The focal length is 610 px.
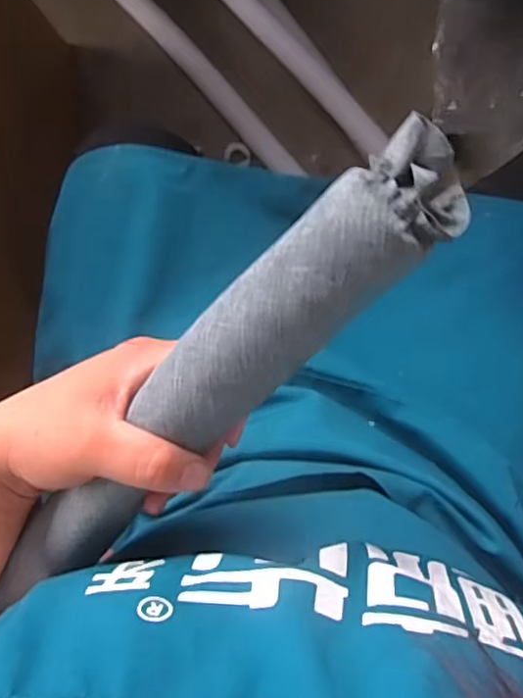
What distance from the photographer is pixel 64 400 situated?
270mm

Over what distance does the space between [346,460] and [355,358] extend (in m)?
0.126

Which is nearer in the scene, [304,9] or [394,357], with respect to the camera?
[394,357]

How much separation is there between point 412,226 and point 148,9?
3.234ft

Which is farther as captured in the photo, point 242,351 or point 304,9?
point 304,9

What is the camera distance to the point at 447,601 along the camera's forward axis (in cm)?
25.0

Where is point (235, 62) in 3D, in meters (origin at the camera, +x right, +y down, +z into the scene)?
(-0.043, -0.477, 0.987)

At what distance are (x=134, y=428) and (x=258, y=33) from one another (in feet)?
2.899

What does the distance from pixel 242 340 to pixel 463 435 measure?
0.918ft

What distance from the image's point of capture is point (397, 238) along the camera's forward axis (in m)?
0.198

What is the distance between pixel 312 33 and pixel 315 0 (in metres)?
0.055

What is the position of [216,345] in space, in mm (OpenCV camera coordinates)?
(-17, -2, 233)

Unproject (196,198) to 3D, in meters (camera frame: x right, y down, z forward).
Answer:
(-0.056, -0.130, 0.517)

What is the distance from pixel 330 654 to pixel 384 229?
15.2 centimetres

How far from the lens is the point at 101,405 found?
0.264 meters

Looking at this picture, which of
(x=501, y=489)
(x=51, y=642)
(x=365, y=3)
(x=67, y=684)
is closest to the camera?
(x=67, y=684)

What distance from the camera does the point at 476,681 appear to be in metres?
0.210

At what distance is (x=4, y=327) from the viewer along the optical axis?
63.2cm

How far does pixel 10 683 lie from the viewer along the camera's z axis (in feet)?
0.710

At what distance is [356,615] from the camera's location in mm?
239

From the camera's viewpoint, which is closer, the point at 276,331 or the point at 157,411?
the point at 276,331

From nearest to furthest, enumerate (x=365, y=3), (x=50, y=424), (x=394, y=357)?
(x=50, y=424) → (x=394, y=357) → (x=365, y=3)

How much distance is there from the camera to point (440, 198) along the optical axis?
0.214 meters
